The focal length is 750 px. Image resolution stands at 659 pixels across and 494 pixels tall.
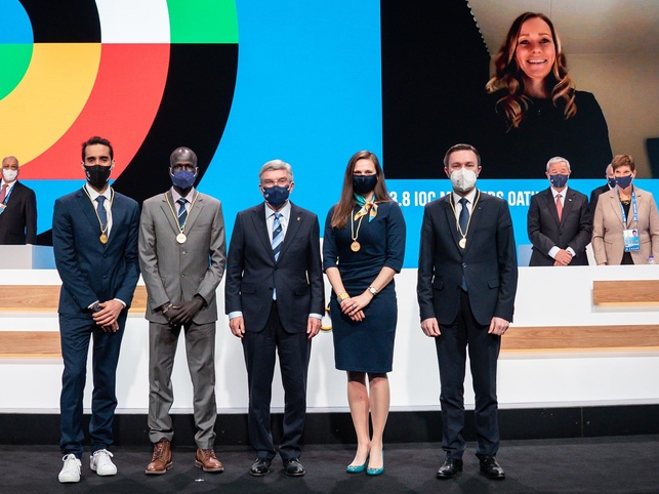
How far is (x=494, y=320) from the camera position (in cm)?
372

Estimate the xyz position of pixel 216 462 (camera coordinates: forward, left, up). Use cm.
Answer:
(375, 57, -108)

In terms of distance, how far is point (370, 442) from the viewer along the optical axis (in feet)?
12.9

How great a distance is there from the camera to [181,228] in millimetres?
3822

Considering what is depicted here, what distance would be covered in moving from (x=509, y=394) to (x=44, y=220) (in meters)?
5.49

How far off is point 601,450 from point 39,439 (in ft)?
10.5

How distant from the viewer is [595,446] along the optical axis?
437 cm

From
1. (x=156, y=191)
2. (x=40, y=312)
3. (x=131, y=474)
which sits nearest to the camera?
(x=131, y=474)

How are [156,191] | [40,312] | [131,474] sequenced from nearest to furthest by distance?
[131,474] < [40,312] < [156,191]

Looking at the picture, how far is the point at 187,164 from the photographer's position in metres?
3.79

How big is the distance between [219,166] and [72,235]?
4563mm

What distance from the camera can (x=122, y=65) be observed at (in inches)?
317

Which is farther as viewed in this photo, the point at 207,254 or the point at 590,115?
the point at 590,115

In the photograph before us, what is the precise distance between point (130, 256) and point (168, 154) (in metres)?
4.44

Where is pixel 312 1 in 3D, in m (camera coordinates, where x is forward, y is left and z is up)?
(8.28, 0.19, 2.71)

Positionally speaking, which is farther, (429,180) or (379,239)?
(429,180)

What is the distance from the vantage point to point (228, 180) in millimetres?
8220

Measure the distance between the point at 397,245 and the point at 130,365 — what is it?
71.2 inches

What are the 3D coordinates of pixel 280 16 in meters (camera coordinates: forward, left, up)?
(8.22, 0.54, 2.53)

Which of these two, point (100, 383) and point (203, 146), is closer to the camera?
point (100, 383)

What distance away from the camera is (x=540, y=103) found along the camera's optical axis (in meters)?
8.64

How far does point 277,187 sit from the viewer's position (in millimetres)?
3775

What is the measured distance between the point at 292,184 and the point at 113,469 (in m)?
1.68
